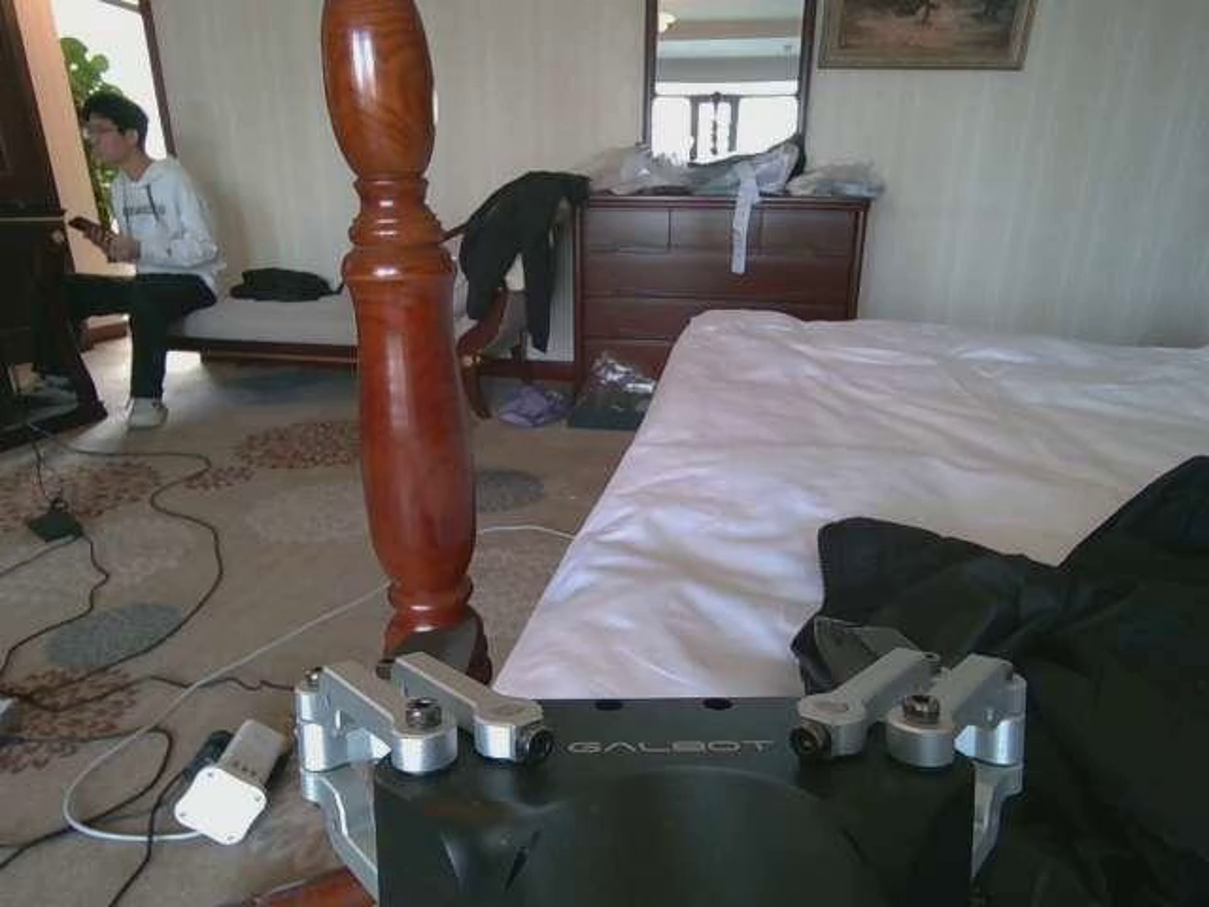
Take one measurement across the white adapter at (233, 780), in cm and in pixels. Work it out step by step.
True span ≈ 9.0 cm
Opposite edges: (212, 765), (264, 802)
Span in pixels = √((264 - 212)² + (802 - 765)²) = 64 px
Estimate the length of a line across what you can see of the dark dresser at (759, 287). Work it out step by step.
True span ≈ 113.9 cm
Opposite edges: (577, 286), (858, 289)
Span in pixels = √((858 - 577)² + (289 - 286)²) = 281 px
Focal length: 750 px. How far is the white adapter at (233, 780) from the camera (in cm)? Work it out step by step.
Depth = focal length × true span / span in pixels = 750 × 9.0 / 64 = 105.5 cm
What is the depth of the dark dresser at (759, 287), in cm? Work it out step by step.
Depth = focal length × true span / span in pixels = 750 × 113.9 / 281 = 304.0 cm
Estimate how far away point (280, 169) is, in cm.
364.2
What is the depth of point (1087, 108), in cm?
302.3
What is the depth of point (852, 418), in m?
0.911
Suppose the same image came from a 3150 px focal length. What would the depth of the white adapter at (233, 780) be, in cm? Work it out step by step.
Depth = focal length × true span / span in pixels = 3150 × 9.0 / 64 = 443.0 cm
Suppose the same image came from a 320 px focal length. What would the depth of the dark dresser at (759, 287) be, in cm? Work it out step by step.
Depth = focal length × true span / span in pixels = 320 × 113.9 / 281 = 129.7 cm
